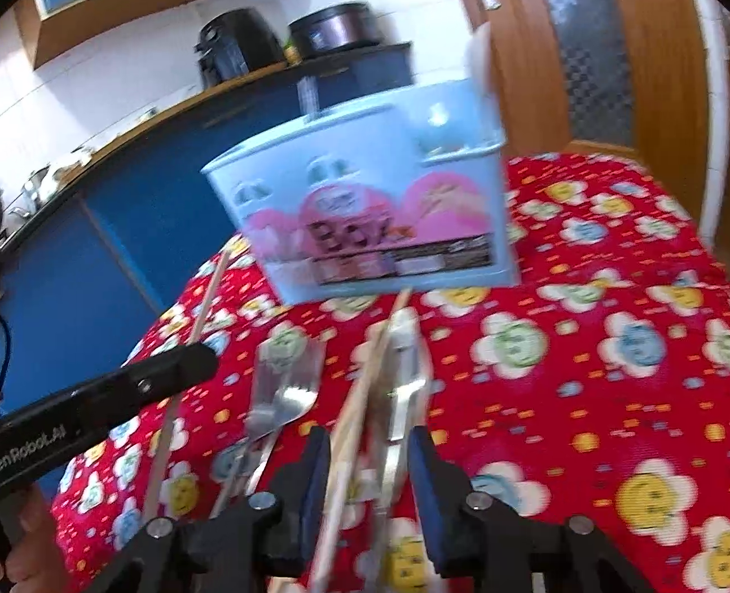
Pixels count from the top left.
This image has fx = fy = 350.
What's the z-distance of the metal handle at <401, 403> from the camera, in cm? around 16.9cm
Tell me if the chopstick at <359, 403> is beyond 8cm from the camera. yes
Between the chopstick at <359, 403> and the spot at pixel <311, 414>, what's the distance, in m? around 0.036m
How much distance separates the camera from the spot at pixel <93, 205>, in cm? around 46.5cm
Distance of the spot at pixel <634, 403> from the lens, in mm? around 125mm
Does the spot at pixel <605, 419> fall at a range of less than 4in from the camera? no
